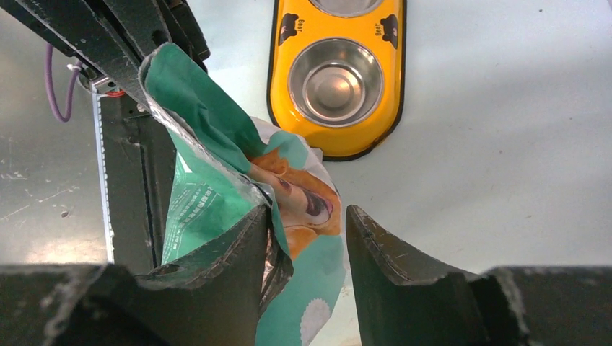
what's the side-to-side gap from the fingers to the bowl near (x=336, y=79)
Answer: About 4.3 centimeters right.
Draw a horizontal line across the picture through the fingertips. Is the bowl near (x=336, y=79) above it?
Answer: Yes.
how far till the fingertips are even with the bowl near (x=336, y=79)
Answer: Roughly 33.4 centimeters ahead of the tips.
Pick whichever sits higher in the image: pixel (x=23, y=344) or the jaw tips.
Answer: In the image, the jaw tips appear higher than pixel (x=23, y=344).
